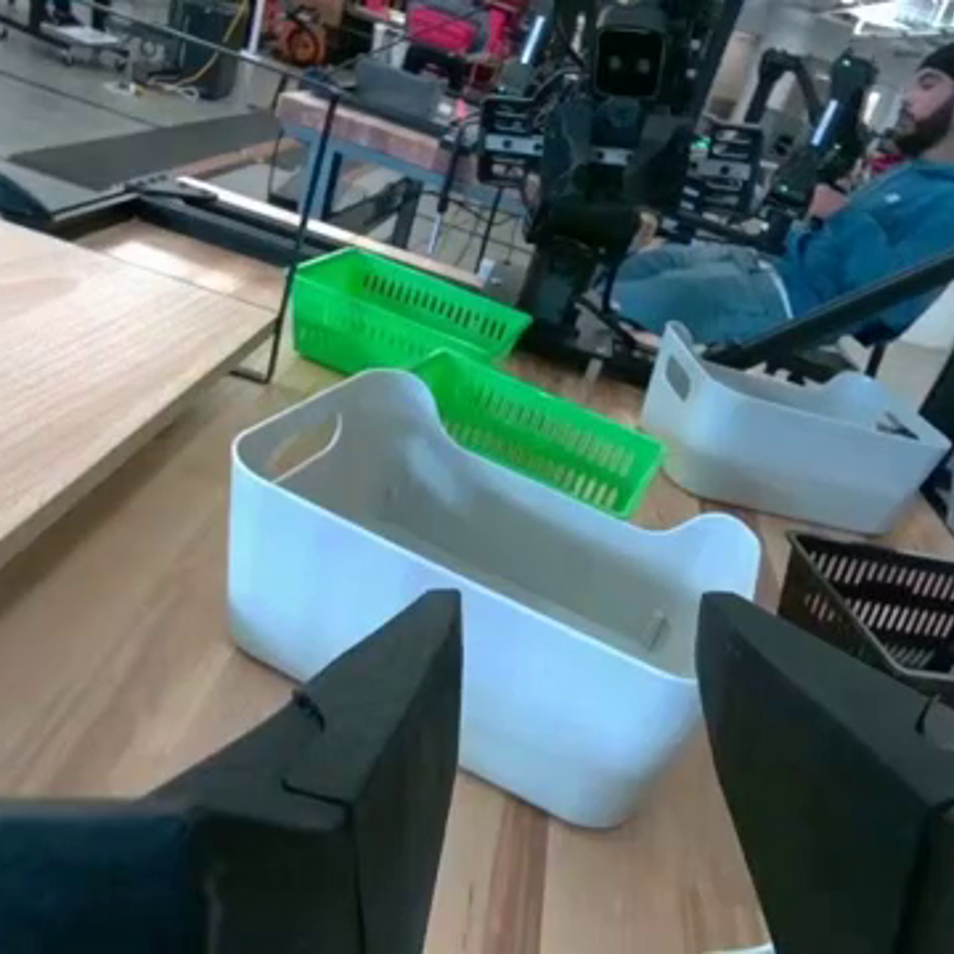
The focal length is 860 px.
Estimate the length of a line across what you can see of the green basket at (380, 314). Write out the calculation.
Real span ≈ 15.7 cm
Edges: (295, 311), (515, 311)
Span in the image = 515 - 295 = 220 px
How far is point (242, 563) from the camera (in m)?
0.31
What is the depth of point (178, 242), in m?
0.72
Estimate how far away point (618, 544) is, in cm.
41.0
